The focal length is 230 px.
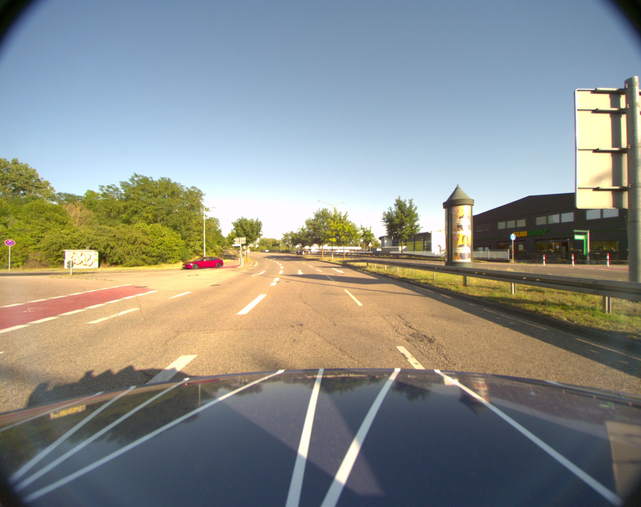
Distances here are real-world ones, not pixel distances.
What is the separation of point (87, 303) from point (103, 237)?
24.6 meters

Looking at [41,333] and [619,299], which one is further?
[41,333]

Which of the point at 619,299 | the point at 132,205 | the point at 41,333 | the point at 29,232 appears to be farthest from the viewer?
the point at 132,205

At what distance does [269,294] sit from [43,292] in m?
10.6

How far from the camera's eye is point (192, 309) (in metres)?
7.27

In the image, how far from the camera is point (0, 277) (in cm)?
1684

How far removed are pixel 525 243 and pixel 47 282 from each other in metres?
51.9

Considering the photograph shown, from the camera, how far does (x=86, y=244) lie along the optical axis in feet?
81.9

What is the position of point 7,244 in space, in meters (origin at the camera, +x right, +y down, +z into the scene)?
(-29.02, -1.03, 20.76)

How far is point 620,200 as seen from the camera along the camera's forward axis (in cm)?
569

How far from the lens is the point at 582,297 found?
437cm

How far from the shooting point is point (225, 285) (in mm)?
12769

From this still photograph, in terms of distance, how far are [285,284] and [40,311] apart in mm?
8741

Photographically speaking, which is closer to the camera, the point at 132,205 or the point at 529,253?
the point at 529,253

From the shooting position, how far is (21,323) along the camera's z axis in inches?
233

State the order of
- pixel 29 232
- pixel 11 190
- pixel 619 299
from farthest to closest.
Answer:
1. pixel 11 190
2. pixel 29 232
3. pixel 619 299

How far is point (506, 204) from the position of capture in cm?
3164

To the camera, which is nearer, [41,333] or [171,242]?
[41,333]

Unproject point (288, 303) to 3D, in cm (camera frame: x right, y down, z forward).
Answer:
(-116, 165, 783)

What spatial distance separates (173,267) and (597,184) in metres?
34.3

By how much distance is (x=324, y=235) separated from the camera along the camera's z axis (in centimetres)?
4166

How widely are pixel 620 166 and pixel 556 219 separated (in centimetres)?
2926

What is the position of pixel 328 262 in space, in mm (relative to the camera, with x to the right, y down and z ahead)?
(970, 832, 31561)
